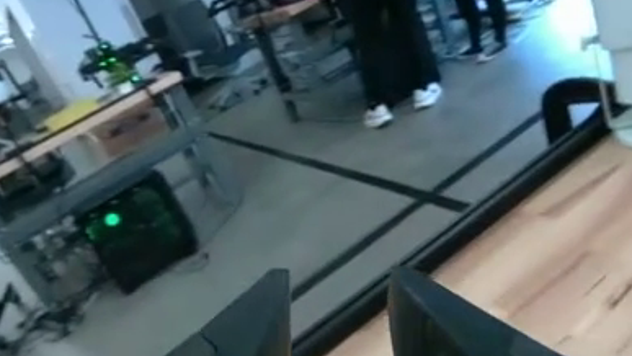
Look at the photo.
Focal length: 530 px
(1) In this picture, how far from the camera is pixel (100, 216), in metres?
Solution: 2.603 m
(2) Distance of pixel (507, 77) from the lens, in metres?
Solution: 3.384 m
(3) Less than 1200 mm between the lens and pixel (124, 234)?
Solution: no
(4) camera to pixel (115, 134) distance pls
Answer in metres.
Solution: 2.980 m
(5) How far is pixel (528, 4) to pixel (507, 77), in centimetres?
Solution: 128.8 cm
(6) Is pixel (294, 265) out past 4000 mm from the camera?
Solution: no
